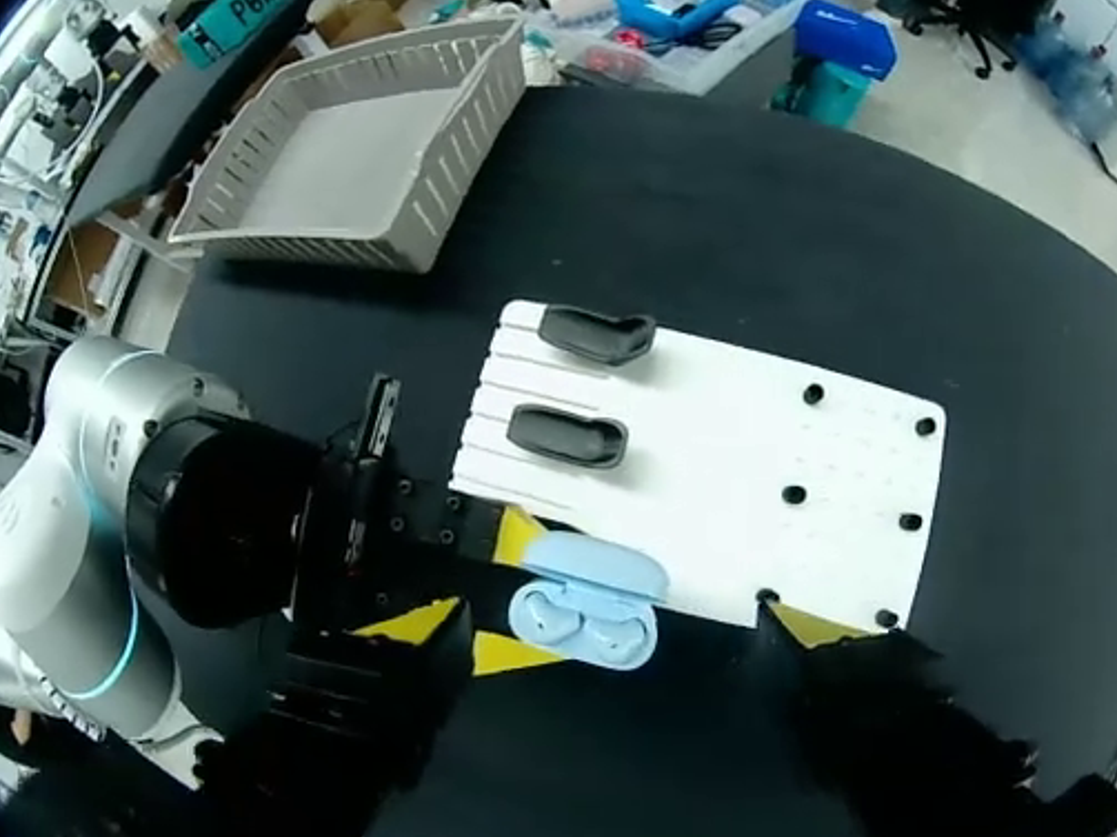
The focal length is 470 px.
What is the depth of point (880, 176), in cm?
29.3
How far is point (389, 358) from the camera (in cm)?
30.7
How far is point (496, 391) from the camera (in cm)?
28.8
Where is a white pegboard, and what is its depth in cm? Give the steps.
Position in the image: (725, 431)
Edges: (666, 603), (730, 346)
Apparent size = sqrt((730 - 666)^2 + (603 - 346)^2) = 265 px
Physical size ≈ 15.6 cm
Distance = focal length * physical size / apparent size = 470 * 15.6 / 265 = 27.7 cm
